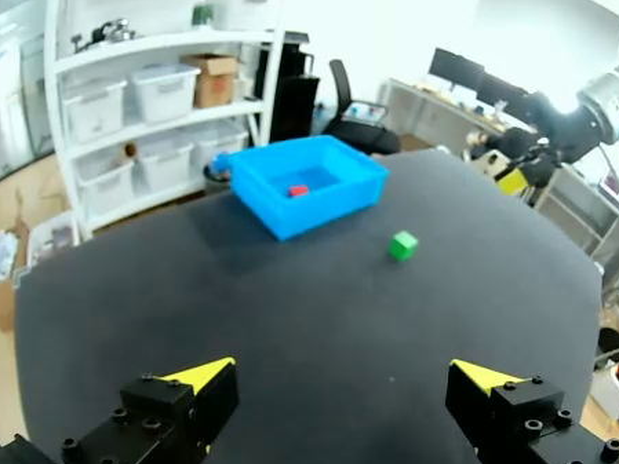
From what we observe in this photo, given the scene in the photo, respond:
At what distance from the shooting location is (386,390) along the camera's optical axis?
0.27 metres

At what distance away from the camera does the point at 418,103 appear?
2.93 metres

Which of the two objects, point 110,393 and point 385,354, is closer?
point 110,393

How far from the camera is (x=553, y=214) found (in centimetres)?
216.2

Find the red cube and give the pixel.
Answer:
(297, 189)

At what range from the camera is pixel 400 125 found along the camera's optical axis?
3.04m

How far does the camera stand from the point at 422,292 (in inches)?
15.10

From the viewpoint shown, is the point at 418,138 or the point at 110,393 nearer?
the point at 110,393

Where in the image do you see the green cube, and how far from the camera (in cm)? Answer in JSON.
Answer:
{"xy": [404, 245], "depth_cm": 41.4}

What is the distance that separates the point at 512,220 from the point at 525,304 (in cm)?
30.9

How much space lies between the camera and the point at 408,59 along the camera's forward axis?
2.59m

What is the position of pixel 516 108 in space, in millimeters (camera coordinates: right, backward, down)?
(2115, -2298, -1386)

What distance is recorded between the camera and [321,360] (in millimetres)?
288

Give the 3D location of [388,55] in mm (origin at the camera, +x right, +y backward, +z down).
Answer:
(715, -2423, -1767)

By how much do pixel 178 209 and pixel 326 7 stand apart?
7.282 feet

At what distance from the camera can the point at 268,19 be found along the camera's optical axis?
3.960ft

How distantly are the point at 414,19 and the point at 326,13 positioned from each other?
1.11 m

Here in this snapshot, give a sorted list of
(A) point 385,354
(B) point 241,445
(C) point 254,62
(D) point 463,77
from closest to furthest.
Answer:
(B) point 241,445
(A) point 385,354
(C) point 254,62
(D) point 463,77

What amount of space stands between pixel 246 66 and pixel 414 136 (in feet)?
7.04
